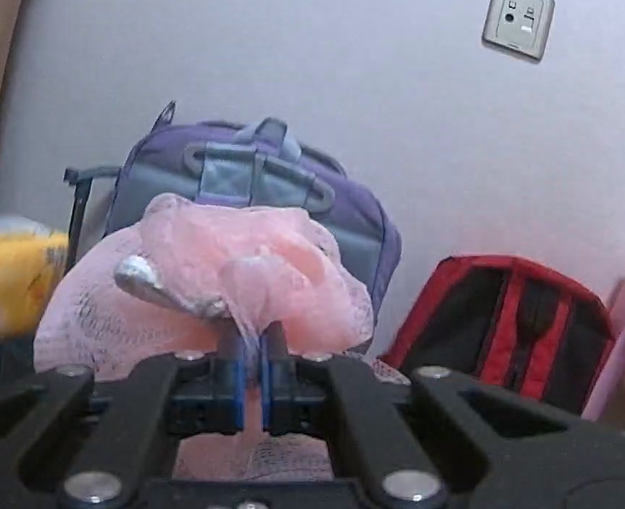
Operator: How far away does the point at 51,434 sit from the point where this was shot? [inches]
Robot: 2.7
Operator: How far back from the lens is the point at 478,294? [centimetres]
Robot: 62.5
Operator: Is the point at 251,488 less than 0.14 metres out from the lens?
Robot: yes
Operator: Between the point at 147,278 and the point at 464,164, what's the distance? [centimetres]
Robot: 58.9
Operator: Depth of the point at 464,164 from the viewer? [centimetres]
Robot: 66.4
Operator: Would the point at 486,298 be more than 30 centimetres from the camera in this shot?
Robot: yes
